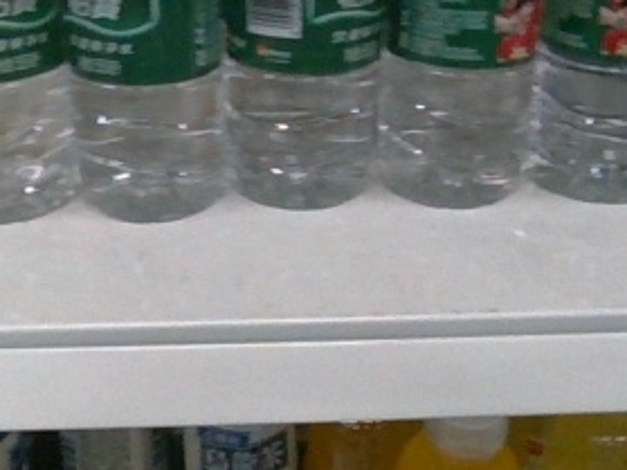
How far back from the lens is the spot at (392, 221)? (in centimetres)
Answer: 37.6 cm
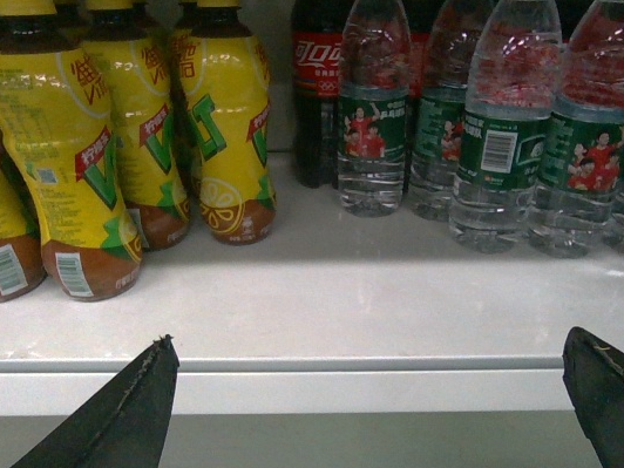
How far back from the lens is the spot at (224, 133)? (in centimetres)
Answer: 36.3 cm
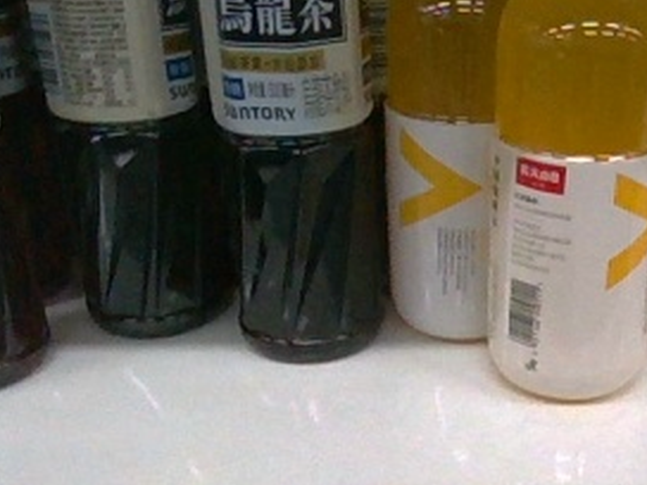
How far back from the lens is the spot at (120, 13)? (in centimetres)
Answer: 38.0 cm
